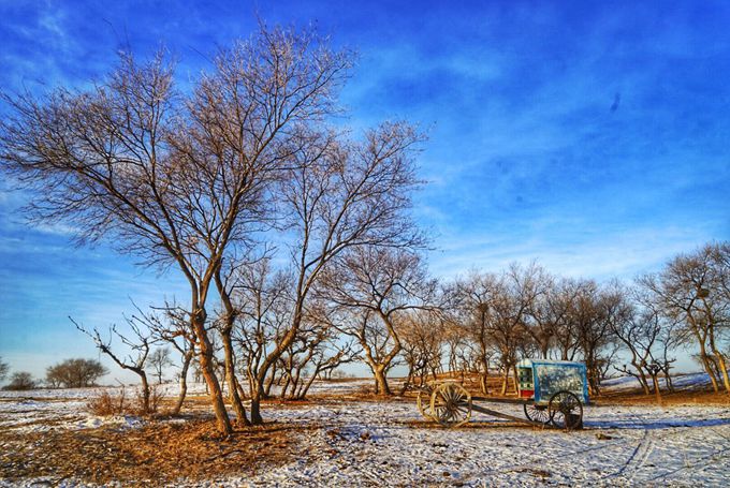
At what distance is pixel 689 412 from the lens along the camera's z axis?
2002cm

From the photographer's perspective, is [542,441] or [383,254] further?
[383,254]

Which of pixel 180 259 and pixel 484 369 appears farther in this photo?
pixel 484 369

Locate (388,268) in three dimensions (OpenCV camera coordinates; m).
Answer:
(1.28, 1.37, 24.50)

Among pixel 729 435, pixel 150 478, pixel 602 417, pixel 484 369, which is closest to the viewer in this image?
pixel 150 478

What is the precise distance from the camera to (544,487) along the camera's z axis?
7.75 metres

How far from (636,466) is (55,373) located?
5431cm

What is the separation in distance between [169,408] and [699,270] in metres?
32.9

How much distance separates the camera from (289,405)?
1880cm

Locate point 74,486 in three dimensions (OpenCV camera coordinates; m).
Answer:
(-5.06, 4.23, 7.69)

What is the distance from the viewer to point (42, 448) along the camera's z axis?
988cm

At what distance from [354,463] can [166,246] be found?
690 cm

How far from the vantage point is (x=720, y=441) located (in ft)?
40.3

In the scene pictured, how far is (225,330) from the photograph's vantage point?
1164cm

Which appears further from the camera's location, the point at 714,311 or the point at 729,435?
the point at 714,311

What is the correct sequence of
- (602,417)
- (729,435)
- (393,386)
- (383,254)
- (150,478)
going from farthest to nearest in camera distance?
(393,386)
(383,254)
(602,417)
(729,435)
(150,478)

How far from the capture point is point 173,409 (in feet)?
51.7

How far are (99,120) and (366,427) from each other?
10518 mm

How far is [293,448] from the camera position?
10.1 metres

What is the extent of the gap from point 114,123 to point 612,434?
16.0 m

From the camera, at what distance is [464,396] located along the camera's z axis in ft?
47.8

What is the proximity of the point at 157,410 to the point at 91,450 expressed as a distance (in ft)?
17.5

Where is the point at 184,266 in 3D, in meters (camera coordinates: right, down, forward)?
(-4.60, 0.57, 11.23)
